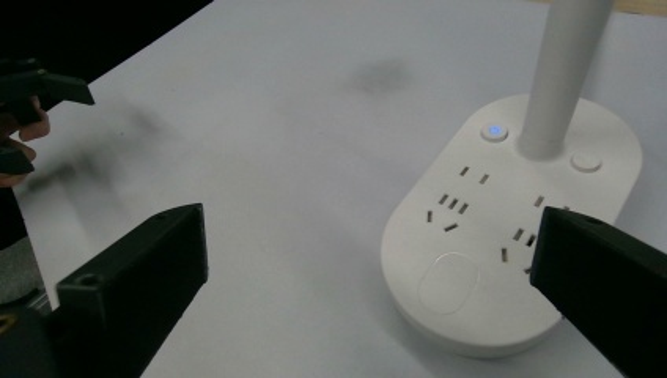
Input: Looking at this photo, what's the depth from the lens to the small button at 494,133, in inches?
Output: About 8.5 in.
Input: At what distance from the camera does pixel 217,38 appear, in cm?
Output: About 48.5 cm.
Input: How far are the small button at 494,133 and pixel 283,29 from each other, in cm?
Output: About 33.0 cm.
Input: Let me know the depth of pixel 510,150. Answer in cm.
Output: About 20.7 cm.
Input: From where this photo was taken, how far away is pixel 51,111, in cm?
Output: About 51.7 cm.
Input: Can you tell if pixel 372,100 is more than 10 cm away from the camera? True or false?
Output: True.
